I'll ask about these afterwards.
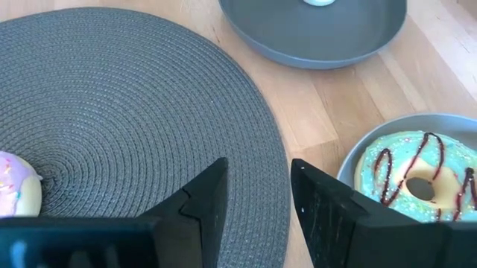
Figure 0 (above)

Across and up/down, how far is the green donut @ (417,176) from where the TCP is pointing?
Right: 11.4 centimetres, down: 3.1 centimetres

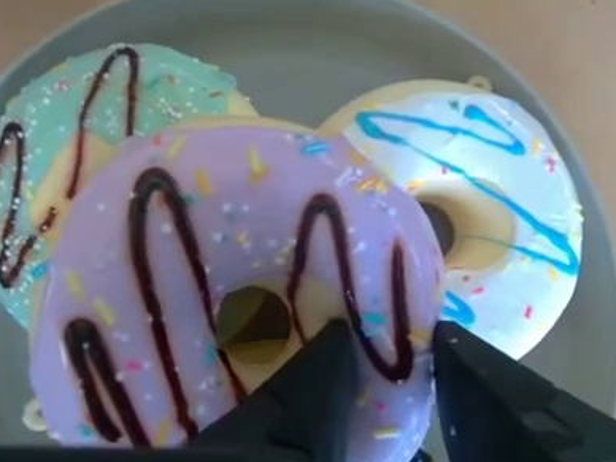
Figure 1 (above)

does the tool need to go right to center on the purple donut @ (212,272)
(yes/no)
No

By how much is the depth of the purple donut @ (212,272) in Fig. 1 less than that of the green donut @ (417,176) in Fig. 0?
7.6 centimetres

